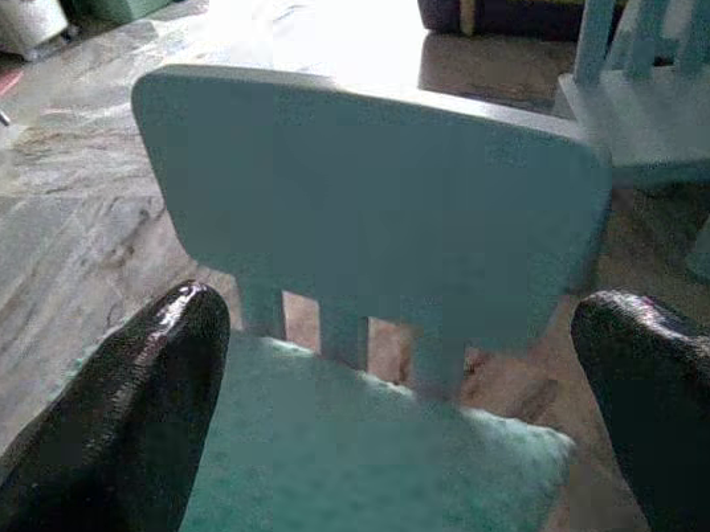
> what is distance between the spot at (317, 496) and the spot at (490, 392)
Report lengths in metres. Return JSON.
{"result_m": 0.617}
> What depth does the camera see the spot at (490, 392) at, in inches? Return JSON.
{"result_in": 36.2}
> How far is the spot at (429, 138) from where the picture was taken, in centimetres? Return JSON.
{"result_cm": 33.9}
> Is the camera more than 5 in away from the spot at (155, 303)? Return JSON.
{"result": false}
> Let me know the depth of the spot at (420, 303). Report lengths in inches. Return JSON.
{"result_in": 17.0}
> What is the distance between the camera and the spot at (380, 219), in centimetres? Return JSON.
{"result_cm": 39.4}
